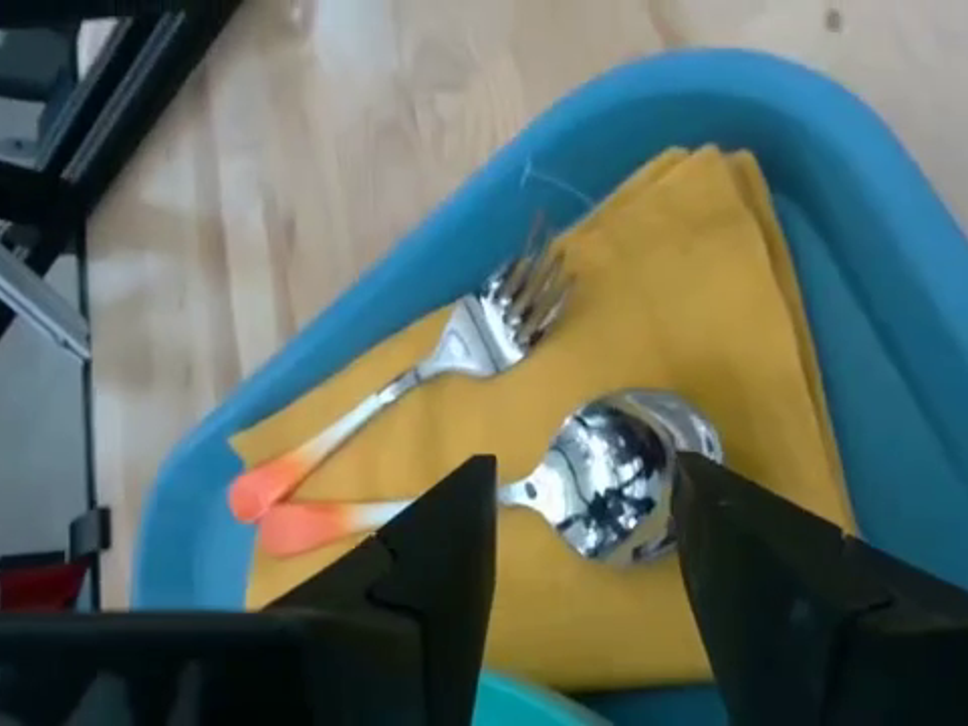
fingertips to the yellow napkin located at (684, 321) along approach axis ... 4.5cm
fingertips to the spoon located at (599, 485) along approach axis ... 2.7cm
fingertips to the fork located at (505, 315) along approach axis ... 8.2cm
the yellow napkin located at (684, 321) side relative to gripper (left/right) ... right
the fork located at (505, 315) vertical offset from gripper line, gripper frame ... up: 0.4cm
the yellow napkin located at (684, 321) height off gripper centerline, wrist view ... up: 1.4cm
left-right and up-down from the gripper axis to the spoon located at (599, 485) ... right: 0.7cm, down: 1.7cm
